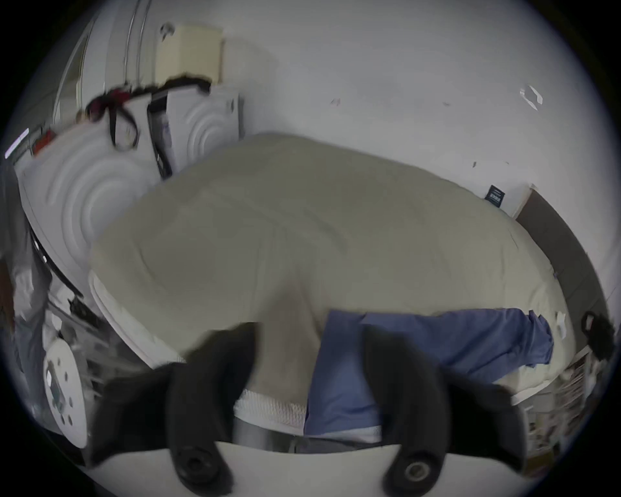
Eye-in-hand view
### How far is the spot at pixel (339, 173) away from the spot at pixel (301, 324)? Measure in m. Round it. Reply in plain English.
~0.53 meters

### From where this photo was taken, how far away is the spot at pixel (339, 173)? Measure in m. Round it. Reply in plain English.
Looks like 0.60 meters.

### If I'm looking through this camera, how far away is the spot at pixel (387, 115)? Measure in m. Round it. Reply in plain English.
Depth: 0.83 meters.

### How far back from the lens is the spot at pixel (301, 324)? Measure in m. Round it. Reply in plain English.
Estimated at 0.24 meters.

